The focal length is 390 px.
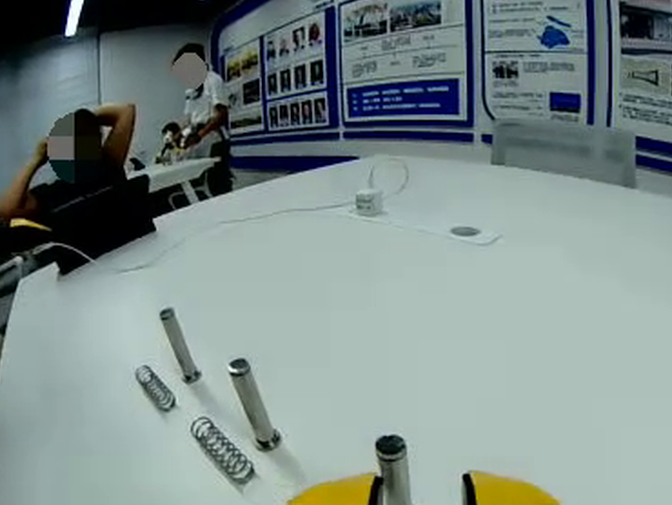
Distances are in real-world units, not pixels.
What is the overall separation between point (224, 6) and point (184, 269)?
475.4 cm

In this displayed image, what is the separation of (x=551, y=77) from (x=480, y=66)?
1.476 ft

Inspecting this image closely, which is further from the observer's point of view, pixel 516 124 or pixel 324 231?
pixel 516 124

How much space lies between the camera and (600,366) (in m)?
0.210

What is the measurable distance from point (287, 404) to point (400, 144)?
262.1 centimetres

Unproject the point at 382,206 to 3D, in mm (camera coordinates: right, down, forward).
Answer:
(71, -73, 599)

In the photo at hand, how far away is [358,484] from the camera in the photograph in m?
0.092

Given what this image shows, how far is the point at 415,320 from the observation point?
11.92 inches

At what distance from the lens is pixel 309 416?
0.714 feet

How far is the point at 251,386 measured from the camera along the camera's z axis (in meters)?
0.184

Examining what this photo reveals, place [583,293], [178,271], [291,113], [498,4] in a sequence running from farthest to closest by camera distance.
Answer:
[291,113] > [498,4] > [178,271] > [583,293]

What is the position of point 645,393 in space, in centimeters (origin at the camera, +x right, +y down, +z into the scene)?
(19.5, 8.8, 17.3)

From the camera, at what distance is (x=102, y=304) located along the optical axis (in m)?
0.431

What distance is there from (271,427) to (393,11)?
279.1cm

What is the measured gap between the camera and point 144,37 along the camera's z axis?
3759mm

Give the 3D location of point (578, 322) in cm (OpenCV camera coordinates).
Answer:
(19.5, 5.5, 26.2)

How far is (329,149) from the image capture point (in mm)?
3243

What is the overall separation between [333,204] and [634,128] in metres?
1.733

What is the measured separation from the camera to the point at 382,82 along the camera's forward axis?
2.587 meters

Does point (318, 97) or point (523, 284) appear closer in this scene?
point (523, 284)

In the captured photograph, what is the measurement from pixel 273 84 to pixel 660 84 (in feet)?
10.696

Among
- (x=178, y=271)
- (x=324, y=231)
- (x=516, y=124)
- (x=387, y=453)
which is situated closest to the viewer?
(x=387, y=453)

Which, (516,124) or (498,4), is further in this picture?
(498,4)
